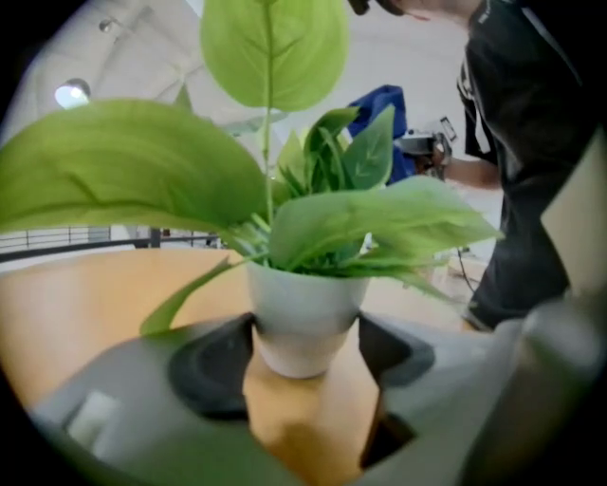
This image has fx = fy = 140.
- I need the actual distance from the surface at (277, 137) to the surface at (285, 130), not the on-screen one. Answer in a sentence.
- As the crow flies, the surface at (277, 137) to the surface at (285, 130) is 1.0 feet.
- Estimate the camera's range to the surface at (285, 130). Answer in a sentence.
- The distance from the camera to the surface at (285, 130) is 5.9 feet.
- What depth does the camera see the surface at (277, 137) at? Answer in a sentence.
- The estimated depth of the surface at (277, 137) from the camera is 5.4 feet.
